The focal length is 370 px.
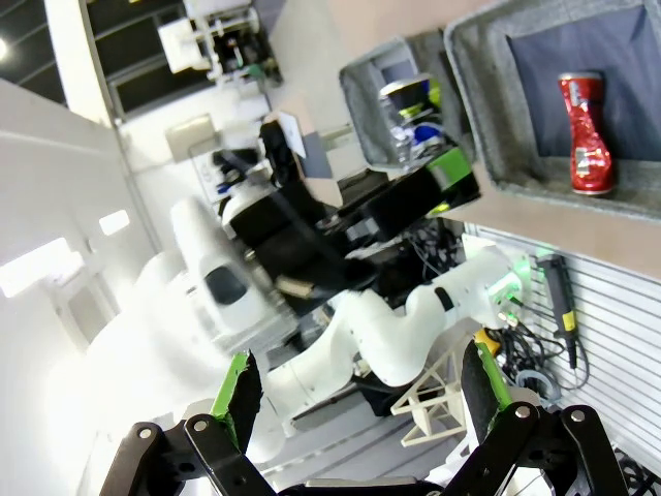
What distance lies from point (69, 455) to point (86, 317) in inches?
47.51

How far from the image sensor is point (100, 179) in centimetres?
400.3

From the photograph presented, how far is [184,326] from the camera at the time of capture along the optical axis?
0.239 meters

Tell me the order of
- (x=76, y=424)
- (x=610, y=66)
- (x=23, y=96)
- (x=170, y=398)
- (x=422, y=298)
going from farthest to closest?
(x=23, y=96) → (x=76, y=424) → (x=422, y=298) → (x=610, y=66) → (x=170, y=398)

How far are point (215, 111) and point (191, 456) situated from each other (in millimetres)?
6328

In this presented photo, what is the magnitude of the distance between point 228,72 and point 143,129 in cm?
177.8

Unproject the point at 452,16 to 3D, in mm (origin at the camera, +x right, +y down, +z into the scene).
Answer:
(180, -350, 455)

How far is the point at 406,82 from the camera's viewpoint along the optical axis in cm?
26.9

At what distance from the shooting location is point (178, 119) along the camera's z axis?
18.032ft

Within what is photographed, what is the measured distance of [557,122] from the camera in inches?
15.01

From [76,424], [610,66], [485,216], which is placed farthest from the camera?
[76,424]

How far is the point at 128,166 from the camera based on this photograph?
537.8 cm

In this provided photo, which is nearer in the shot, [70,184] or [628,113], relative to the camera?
[628,113]

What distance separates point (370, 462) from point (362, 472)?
132mm

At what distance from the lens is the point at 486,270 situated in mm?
805

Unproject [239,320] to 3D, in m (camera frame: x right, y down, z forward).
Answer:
(-0.057, 0.041, 0.234)

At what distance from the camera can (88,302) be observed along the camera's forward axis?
2565mm

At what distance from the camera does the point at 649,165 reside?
279mm

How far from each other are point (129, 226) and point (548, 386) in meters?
4.975

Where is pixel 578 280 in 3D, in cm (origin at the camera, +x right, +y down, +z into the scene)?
(47.7, 4.7, 61.5)

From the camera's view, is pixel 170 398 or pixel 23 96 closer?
pixel 170 398

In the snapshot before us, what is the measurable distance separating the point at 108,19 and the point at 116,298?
15.530 feet
